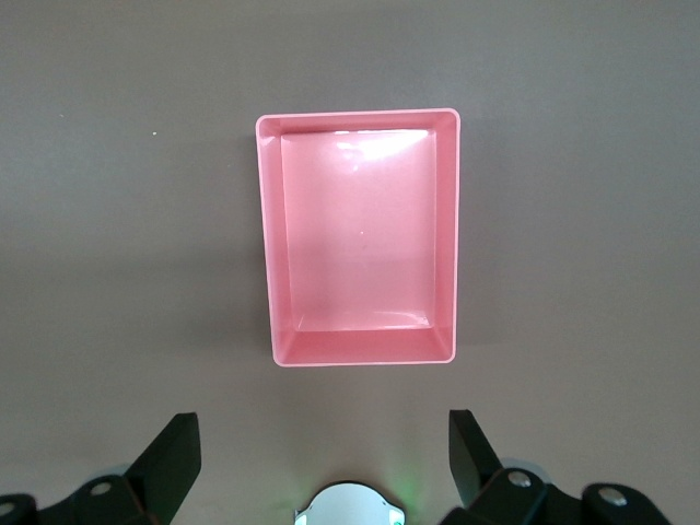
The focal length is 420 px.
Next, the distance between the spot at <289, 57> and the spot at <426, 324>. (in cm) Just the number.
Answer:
43.0
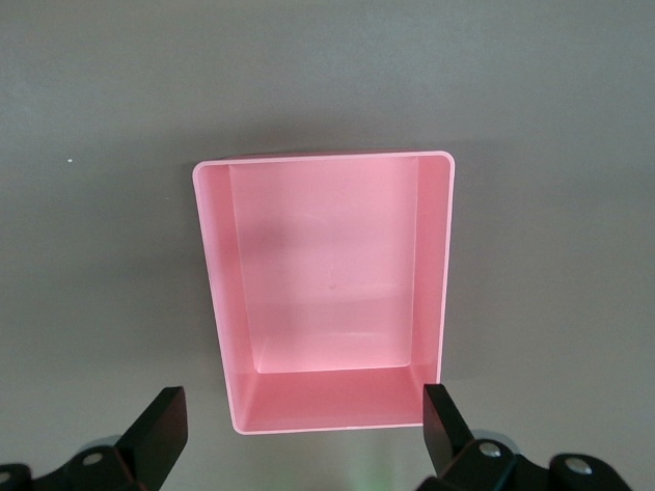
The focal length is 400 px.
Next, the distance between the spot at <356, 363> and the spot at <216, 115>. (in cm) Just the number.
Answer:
36.9
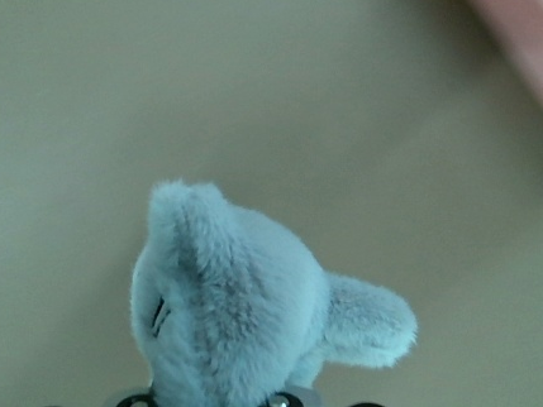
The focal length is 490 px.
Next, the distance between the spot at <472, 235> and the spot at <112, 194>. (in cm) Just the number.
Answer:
28.2
